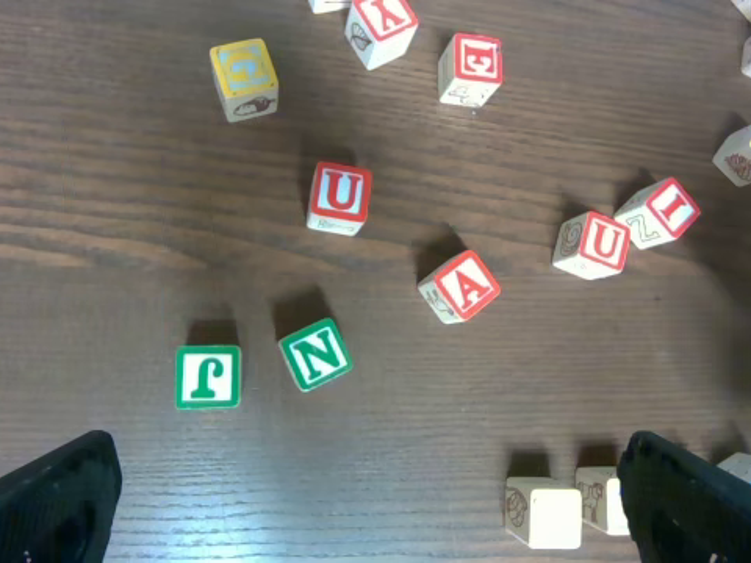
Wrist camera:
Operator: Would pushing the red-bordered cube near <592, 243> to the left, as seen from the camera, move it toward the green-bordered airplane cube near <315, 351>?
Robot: yes
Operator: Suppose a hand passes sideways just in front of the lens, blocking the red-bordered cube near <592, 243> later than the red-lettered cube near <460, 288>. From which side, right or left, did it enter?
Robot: left
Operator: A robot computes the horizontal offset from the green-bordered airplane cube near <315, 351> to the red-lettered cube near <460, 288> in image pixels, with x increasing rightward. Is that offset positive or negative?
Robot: positive
